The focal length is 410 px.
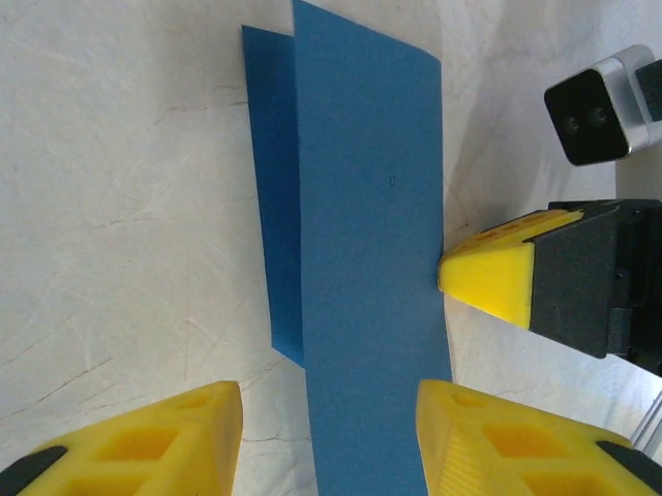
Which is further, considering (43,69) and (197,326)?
(197,326)

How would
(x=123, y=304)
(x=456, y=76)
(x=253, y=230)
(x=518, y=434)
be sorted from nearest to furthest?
(x=518, y=434) < (x=123, y=304) < (x=253, y=230) < (x=456, y=76)

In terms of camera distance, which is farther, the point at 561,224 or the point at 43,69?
the point at 561,224

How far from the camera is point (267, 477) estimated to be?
135 millimetres

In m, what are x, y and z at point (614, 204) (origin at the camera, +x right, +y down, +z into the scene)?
(0.117, -0.018, 0.162)

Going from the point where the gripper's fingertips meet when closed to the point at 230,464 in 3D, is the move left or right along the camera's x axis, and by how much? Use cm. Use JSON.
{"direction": "left", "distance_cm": 2.1}

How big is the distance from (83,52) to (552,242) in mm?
161

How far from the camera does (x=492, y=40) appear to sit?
0.20m

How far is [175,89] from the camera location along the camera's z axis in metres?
0.10

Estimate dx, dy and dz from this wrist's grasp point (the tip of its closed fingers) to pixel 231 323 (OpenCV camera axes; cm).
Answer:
(-2.9, -1.3, 2.9)

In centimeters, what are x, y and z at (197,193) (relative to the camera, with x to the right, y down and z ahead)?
(-3.5, -1.5, 11.1)

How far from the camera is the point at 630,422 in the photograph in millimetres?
441

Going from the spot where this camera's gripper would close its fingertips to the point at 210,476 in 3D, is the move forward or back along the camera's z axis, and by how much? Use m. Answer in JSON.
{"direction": "back", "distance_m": 0.022}

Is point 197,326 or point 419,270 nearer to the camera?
point 197,326

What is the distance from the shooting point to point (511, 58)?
21.4 centimetres

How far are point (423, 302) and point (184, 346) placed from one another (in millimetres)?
106

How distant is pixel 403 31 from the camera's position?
0.16 metres

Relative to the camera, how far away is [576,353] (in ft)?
1.04

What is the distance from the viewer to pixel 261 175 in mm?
123

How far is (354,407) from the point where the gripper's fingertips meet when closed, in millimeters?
70

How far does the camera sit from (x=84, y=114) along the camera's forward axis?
9.3 cm

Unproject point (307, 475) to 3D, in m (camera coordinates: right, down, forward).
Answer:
(-0.006, 0.082, 0.146)

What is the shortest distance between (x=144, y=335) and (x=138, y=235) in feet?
0.09

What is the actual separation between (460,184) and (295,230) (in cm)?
9.9

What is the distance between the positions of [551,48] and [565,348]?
208 millimetres

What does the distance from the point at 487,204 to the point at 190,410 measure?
0.18 metres

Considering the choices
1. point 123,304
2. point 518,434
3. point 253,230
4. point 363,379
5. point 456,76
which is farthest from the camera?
point 456,76
